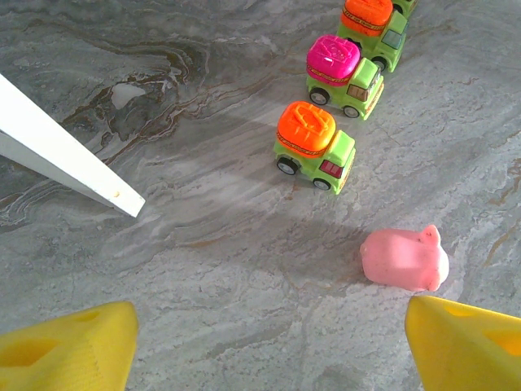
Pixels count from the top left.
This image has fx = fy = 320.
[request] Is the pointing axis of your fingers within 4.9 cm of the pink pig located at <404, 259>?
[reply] Nope
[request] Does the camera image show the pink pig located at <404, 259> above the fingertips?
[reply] Yep
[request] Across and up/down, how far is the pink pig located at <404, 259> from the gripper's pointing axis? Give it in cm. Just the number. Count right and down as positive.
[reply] 6.8, 2.5
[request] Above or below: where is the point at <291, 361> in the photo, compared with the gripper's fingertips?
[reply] Below
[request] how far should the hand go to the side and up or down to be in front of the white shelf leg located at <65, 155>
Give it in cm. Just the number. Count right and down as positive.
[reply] -7.2, -3.7
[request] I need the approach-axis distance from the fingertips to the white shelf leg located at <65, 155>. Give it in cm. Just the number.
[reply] 3.7
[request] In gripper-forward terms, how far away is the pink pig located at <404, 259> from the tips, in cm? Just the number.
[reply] 6.1
